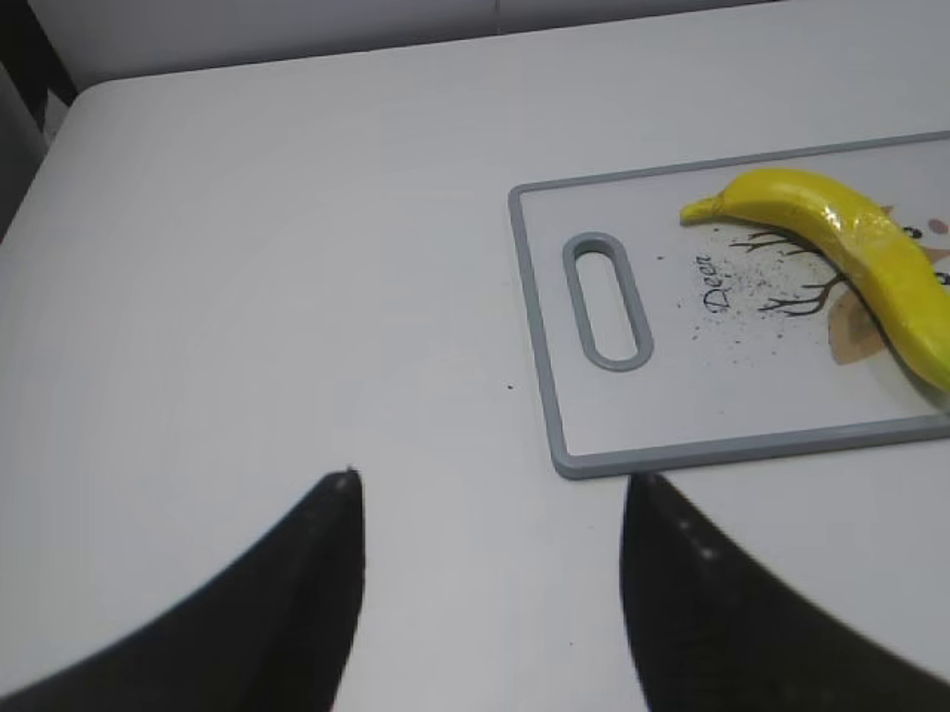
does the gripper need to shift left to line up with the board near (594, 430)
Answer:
nope
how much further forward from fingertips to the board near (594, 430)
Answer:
Something like 23.9 centimeters.
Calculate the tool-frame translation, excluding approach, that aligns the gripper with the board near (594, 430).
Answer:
Shift 5.7 centimeters right and 10.8 centimeters down.
